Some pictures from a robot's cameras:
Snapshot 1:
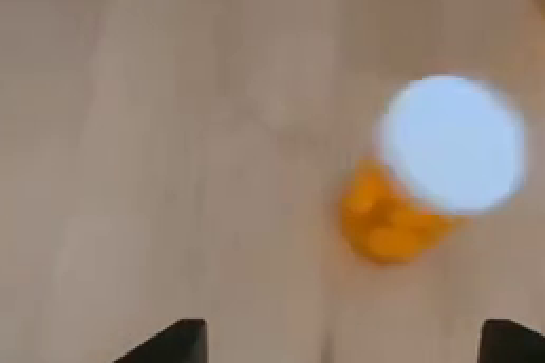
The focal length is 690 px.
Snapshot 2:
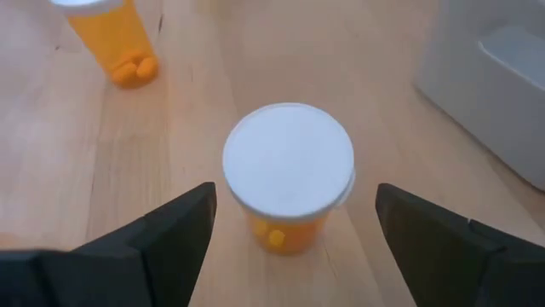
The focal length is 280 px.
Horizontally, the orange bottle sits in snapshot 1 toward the right.
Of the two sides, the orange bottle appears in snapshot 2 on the left.
